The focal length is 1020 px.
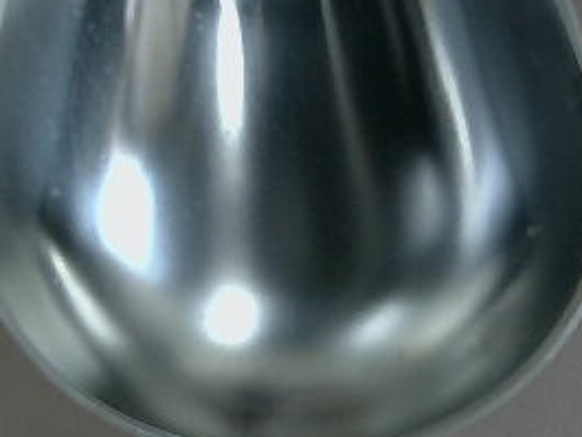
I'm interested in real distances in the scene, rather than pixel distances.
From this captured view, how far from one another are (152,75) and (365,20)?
41 millimetres

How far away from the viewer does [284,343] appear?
17.3 centimetres

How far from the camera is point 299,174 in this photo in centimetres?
18.3

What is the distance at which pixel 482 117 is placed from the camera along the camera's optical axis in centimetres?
19.7

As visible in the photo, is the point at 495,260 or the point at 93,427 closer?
the point at 495,260

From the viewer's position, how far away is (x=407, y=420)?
0.170 m

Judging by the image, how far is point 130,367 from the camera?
167 mm

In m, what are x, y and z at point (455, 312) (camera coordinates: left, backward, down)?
(-0.029, -0.182, 0.017)

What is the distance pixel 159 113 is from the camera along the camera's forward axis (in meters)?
0.182

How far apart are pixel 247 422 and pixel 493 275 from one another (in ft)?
0.178

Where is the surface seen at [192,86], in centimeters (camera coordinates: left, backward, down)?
(1.8, -18.5, -2.4)

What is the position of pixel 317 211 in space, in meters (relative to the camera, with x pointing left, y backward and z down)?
(-0.005, -0.182, -0.001)

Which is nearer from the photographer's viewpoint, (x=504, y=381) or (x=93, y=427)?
(x=504, y=381)

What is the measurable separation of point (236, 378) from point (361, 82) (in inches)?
2.33

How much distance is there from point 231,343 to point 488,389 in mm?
46

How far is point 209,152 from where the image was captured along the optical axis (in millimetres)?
182

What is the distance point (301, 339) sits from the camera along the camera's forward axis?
0.572ft

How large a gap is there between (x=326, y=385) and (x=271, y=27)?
6.7 cm

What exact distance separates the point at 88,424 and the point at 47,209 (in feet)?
0.546

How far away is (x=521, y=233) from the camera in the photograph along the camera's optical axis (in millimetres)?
195
